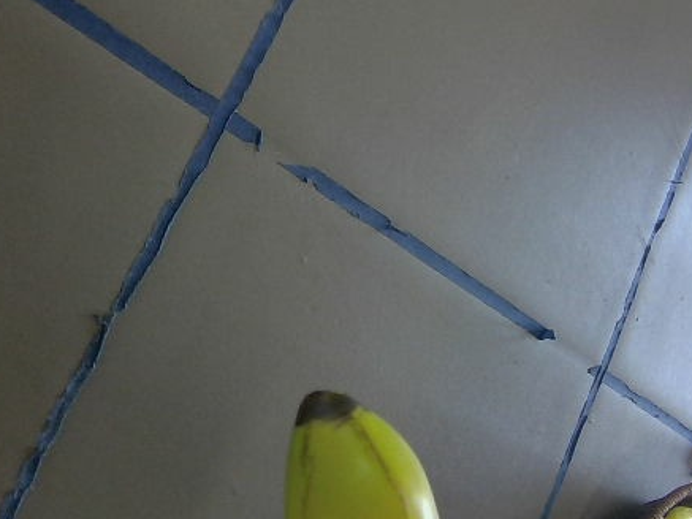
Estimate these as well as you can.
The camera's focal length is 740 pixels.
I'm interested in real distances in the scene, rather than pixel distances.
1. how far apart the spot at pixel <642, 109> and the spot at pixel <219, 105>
371 mm
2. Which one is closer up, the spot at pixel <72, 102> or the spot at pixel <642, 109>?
the spot at pixel <72, 102>
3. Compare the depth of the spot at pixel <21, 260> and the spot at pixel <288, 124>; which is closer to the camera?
the spot at pixel <21, 260>
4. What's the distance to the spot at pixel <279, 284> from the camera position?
388 mm
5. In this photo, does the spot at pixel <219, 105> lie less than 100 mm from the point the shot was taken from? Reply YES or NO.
NO
